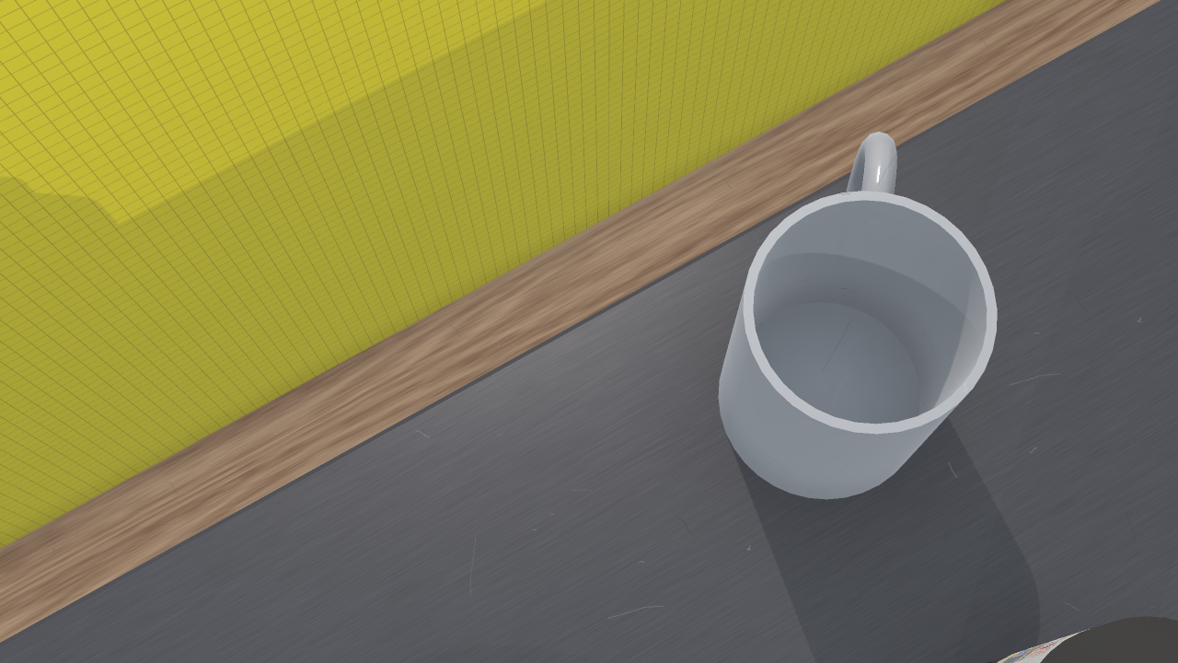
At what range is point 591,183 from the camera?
131.3 centimetres

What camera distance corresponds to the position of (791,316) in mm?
578

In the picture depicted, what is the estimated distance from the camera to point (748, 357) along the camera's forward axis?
1.557 ft

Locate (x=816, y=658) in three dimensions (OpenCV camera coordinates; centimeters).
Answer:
(7.8, 11.3, 54.8)

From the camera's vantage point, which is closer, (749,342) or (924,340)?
(749,342)

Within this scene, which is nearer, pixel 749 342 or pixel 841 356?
pixel 749 342

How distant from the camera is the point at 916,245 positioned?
49.9cm

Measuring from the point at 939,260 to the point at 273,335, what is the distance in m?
0.821

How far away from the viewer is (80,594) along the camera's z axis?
52.26 inches

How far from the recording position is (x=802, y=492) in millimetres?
557

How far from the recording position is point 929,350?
545mm

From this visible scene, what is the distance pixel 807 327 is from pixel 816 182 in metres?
0.863

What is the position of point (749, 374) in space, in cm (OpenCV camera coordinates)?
(4.9, 1.3, 48.3)

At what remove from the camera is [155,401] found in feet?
4.023

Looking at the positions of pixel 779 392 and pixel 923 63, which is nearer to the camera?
pixel 779 392

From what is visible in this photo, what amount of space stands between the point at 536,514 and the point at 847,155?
3.040ft

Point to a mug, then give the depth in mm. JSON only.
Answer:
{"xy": [854, 336], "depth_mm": 576}

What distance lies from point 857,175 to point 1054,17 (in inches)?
39.69
